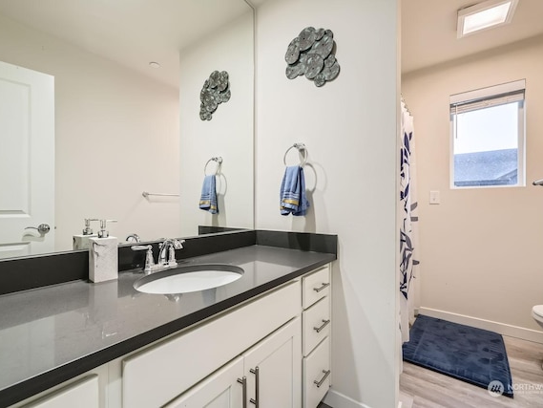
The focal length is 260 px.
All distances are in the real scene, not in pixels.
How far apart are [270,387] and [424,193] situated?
237cm

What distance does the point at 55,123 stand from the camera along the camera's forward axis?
2.85 feet

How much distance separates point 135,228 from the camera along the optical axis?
111 cm

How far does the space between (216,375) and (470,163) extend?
2.78 m

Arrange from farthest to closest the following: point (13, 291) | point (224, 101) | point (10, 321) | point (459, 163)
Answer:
1. point (459, 163)
2. point (224, 101)
3. point (13, 291)
4. point (10, 321)

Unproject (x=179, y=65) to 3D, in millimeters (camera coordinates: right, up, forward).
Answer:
(-484, 729, 1337)

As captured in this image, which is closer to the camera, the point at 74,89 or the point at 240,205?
the point at 74,89

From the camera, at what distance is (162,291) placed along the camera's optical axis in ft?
3.36

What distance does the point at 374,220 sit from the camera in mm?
1295

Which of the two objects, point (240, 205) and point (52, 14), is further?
point (240, 205)

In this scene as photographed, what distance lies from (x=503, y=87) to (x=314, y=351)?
2640 millimetres

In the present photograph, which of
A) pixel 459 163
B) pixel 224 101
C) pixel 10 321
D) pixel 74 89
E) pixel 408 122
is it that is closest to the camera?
pixel 10 321

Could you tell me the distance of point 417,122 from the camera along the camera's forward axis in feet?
8.57

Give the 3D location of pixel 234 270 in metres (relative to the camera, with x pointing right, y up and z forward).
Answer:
(-0.17, -0.30, 1.15)

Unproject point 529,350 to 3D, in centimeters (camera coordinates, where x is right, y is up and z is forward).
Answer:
(195, -111, 203)

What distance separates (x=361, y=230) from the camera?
4.37 ft

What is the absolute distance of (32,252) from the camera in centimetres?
82

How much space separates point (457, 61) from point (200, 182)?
2.59 m

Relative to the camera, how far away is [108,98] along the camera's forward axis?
3.31 ft

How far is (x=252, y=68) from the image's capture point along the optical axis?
1727 millimetres

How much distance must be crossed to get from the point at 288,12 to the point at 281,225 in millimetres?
1311

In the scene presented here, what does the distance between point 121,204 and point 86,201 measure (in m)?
0.13

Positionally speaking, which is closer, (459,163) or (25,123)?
(25,123)
